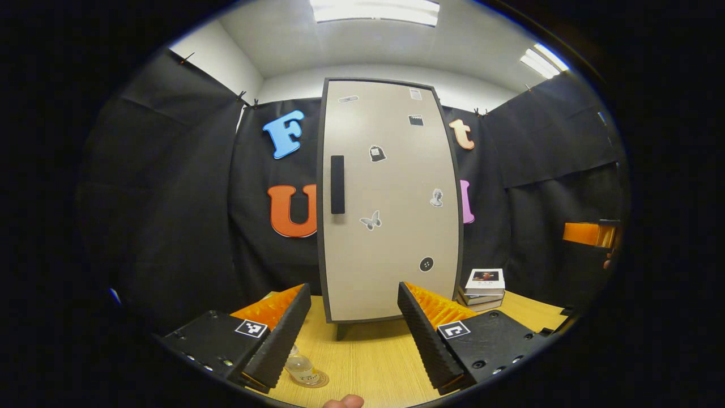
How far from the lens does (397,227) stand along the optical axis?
1.451ft

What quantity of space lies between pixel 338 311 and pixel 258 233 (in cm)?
69.3

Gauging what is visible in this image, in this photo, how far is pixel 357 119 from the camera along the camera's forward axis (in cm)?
46.8

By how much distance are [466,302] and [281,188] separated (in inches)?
42.22

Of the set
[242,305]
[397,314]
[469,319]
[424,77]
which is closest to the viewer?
[469,319]

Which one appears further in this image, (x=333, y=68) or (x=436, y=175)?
(x=333, y=68)

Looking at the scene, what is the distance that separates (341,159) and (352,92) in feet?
0.93

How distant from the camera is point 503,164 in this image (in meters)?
1.05

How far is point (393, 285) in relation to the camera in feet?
1.41

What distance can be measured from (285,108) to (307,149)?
0.46 m

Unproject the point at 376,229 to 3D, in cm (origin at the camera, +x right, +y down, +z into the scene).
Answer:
(4.1, 7.0, 43.8)

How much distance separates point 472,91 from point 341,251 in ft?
8.30

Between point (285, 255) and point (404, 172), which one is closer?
point (404, 172)

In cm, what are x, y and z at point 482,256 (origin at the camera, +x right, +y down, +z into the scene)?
(85.1, 41.4, 100.4)

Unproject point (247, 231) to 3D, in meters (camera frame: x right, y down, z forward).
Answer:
(-0.626, 0.169, 0.854)

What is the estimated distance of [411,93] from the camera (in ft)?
1.64

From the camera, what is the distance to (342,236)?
431mm

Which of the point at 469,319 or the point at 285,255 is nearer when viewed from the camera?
the point at 469,319

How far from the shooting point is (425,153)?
468 millimetres

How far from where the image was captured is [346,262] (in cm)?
42.5

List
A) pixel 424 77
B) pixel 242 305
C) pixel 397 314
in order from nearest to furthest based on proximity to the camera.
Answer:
pixel 397 314
pixel 242 305
pixel 424 77

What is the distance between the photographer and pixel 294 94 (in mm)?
1531

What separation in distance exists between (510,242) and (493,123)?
1.09m
